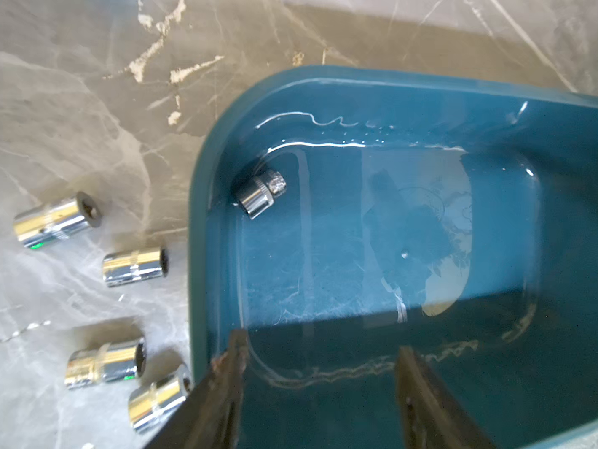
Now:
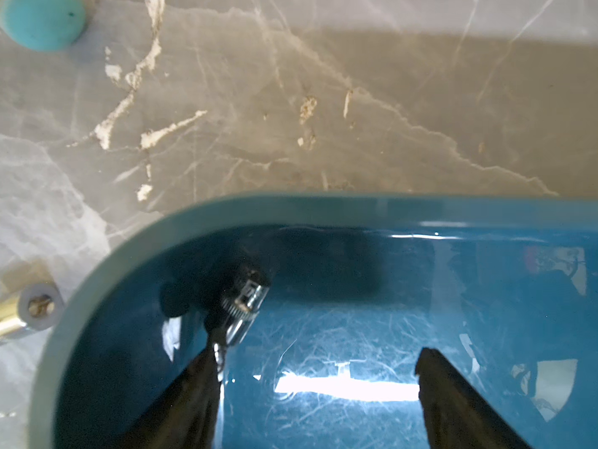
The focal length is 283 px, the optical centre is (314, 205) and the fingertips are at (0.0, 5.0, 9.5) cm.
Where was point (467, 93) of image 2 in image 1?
[397, 56]
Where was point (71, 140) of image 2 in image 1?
[106, 73]
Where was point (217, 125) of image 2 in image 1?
[232, 67]
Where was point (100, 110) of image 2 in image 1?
[134, 50]
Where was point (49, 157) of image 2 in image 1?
[86, 86]
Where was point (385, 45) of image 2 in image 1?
[346, 21]
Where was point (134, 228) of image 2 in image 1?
[166, 147]
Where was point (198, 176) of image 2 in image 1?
[219, 105]
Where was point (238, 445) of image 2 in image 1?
[260, 314]
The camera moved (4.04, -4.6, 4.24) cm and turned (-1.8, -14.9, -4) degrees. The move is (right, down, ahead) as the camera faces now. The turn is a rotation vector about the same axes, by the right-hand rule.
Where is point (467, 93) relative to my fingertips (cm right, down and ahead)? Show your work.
Same point in image 1: (397, 56)
Lens distortion: small, but non-square pixels can throw off triangulation
Depth ≈ 11.3 cm
Right of the camera ≈ 6.1 cm
Down from the camera ≈ -4.1 cm
From the fingertips = (right, down, depth) - fingertips = (6.1, -4.1, 11.3) - (0.0, 5.0, 9.5) = (6.1, -9.1, 1.8) cm
Between the fingers? no
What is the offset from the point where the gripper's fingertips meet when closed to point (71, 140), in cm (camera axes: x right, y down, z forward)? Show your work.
Same point in image 1: (106, 73)
Lens distortion: small
Without the rotation = (106, 73) rotated by (1.8, 14.9, 4) degrees = (209, 70)
Shift in x = 209 - 71 = 138 px
Pixels from centre = 209 - 314 = -105 px
Depth = (focal length · move right - pixels from centre · move ahead) / shift = (283 · 4.04 - (-105) · 4.24) / 138 = (1143.32 - (-445.2)) / 138 = 1588.52 / 138 = 11.5 cm
Right of the camera ≈ -10.0 cm
Down from the camera ≈ -2.4 cm
From the fingertips = (right, down, depth) - fingertips = (-10.0, -2.4, 11.5) - (0.0, 5.0, 9.5) = (-10.0, -7.4, 2.0) cm
Between the fingers? no
